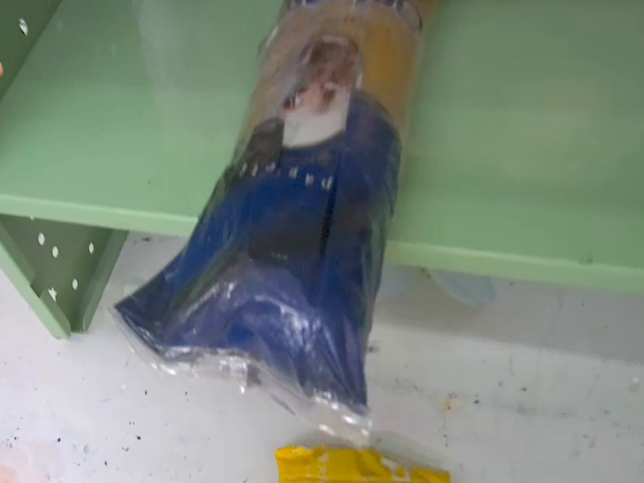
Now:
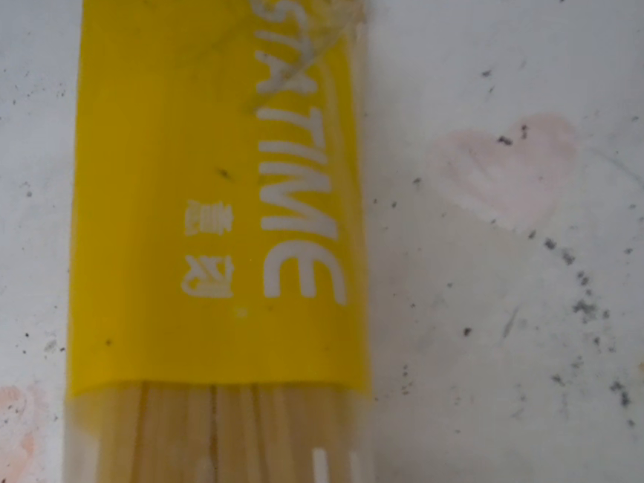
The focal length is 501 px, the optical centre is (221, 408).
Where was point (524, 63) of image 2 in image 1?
out of view
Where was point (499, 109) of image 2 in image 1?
out of view
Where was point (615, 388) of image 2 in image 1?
out of view
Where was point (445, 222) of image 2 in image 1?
out of view
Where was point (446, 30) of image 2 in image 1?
out of view
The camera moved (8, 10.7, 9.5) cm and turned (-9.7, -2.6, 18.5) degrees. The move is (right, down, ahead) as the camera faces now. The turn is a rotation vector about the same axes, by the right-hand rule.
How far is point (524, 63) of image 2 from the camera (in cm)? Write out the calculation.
Same point in image 1: out of view, so can't triangulate
Depth by eye: about 14.1 cm
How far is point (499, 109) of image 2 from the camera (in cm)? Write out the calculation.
Same point in image 1: out of view, so can't triangulate
Depth by eye: about 14.1 cm
